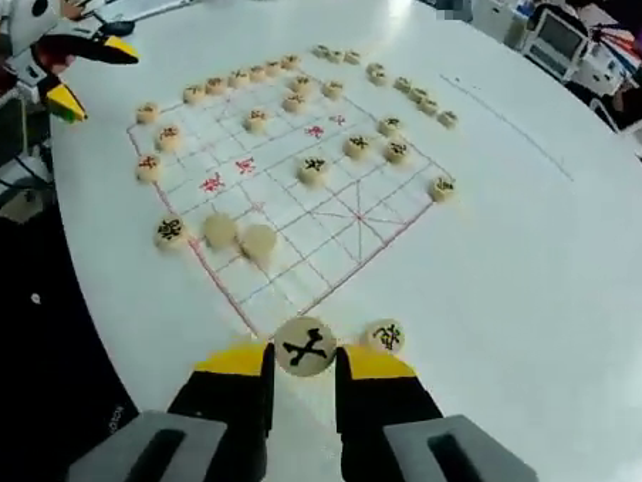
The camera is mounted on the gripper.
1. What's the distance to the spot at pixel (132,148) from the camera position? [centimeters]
about 25.8 centimeters
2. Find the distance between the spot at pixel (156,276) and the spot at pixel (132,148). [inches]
about 6.1 inches
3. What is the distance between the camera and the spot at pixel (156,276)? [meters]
about 0.199 meters
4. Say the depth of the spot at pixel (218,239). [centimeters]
about 21.0 centimeters
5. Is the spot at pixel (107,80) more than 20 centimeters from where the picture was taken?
yes
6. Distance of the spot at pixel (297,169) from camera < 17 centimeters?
no
